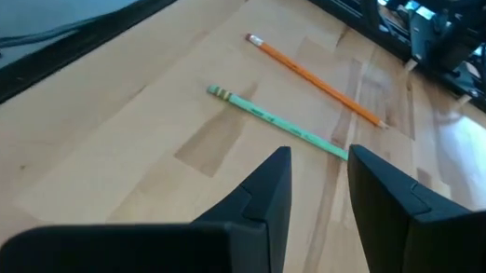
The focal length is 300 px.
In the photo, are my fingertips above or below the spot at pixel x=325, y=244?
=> above
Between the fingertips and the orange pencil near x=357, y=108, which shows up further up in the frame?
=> the orange pencil near x=357, y=108
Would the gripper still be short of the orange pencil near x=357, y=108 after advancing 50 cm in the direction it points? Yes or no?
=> no
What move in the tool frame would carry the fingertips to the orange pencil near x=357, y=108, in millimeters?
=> right: 66 mm, down: 66 mm and forward: 221 mm
